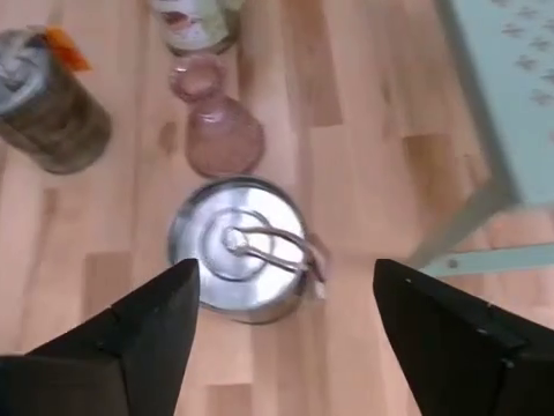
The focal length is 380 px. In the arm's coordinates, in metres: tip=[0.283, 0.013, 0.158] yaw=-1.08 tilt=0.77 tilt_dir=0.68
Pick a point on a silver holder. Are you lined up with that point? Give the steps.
Silver holder: pixel (238, 262)
Where the gripper would land, going straight down: (311, 327)
Offset right in the image ≈ -0.033 m
Offset up in the image ≈ 0.025 m
Image right, in the arm's axes = (cos(yaw), sin(yaw)) = (cos(-1.08), sin(-1.08)) = (0.471, -0.882)
Image up, in the arm's axes = (-sin(yaw), cos(yaw)) = (0.882, 0.471)
Move = offset right * image right + offset up * image up = -0.033 * (0.471, -0.882) + 0.025 * (0.882, 0.471) = (0.007, 0.041) m
Goal = tip + move = (0.283, 0.013) + (0.007, 0.041) = (0.290, 0.054) m
Length of the move = sqrt(0.007^2 + 0.041^2) = 0.042 m
Lined up (within 0.02 m)? 0.042 >= 0.02, so no
